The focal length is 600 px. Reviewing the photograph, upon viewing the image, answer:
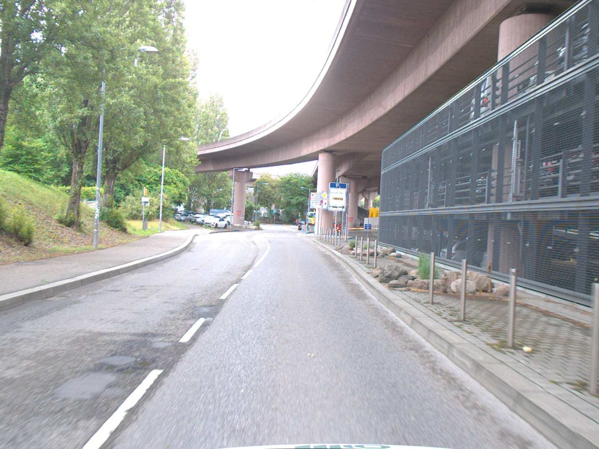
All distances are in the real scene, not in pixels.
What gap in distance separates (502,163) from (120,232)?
28.8 m

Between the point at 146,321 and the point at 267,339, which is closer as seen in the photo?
the point at 267,339

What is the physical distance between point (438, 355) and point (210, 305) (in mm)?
5181

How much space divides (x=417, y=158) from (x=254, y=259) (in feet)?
29.6

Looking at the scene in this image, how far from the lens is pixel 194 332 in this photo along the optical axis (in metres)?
8.35

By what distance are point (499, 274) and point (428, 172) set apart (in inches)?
395

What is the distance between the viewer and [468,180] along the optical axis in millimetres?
19901

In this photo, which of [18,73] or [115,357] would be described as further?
[18,73]

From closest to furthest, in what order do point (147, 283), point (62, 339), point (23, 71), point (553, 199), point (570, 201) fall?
point (62, 339)
point (570, 201)
point (553, 199)
point (147, 283)
point (23, 71)

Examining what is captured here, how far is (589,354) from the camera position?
6.93 m

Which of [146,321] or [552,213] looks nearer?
[146,321]

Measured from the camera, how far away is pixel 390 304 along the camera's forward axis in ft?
37.8

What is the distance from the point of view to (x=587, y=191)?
38.7 feet

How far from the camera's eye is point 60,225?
29.5 m

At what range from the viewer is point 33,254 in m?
20.1

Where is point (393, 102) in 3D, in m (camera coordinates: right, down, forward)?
(5.96, -7.37, 38.16)

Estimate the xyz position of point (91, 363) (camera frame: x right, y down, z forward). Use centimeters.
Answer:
(-221, 141, 649)

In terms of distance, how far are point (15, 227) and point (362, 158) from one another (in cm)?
5878

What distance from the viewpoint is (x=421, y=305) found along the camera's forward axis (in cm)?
1067

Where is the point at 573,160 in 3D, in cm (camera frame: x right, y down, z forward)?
(583, -130, 1276)

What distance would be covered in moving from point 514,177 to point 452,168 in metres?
6.09

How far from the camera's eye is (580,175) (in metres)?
12.0

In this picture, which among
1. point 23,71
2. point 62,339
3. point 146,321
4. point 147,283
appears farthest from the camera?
point 23,71
